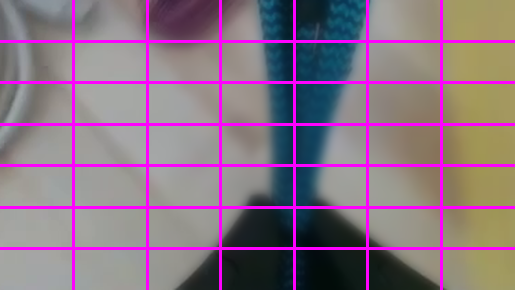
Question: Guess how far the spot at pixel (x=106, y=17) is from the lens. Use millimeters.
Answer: The depth is 213mm.

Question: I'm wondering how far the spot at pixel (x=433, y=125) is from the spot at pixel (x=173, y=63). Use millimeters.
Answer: My estimate is 119mm.

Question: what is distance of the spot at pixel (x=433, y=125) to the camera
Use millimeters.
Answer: About 194mm from the camera.

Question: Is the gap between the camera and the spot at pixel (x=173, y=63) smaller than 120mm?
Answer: No.

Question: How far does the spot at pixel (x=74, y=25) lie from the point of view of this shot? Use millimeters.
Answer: It's 214mm away.

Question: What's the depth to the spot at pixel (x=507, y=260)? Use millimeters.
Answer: 186mm from the camera.

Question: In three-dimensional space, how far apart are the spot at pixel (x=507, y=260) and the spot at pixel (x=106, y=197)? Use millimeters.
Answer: Looks like 175mm.

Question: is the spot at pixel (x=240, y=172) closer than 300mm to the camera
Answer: Yes.

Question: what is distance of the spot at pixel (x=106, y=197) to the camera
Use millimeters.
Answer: The spot at pixel (x=106, y=197) sits about 204mm away.

